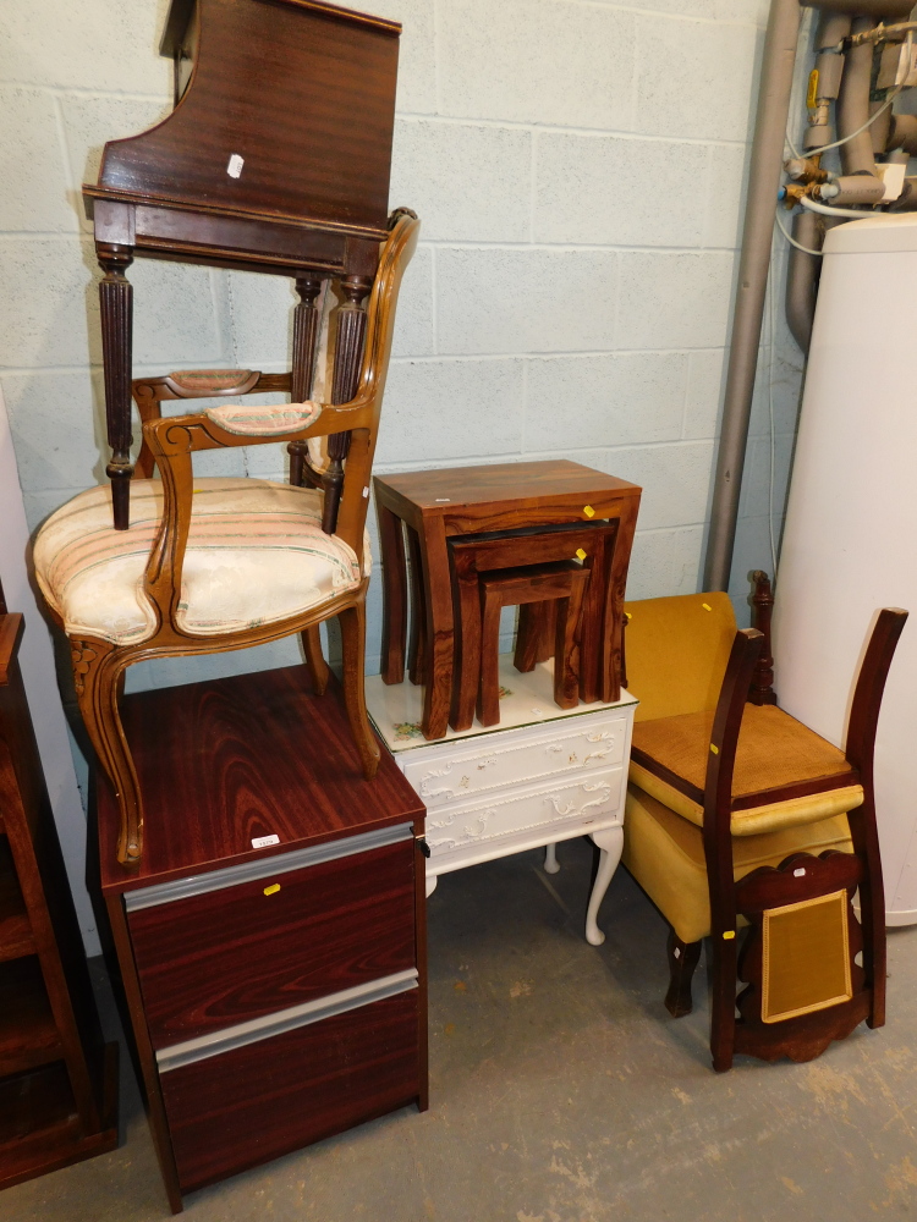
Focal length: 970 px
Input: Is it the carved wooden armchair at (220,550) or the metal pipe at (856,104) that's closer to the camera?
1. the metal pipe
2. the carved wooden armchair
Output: 2. the carved wooden armchair
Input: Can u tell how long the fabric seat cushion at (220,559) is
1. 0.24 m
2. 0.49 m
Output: 2. 0.49 m
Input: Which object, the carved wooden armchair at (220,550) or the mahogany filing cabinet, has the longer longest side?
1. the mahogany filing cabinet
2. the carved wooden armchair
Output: 2. the carved wooden armchair
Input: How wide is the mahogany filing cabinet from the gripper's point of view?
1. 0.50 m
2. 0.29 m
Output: 1. 0.50 m
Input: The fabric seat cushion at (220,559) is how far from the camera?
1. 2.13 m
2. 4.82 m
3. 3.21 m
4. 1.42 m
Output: 4. 1.42 m
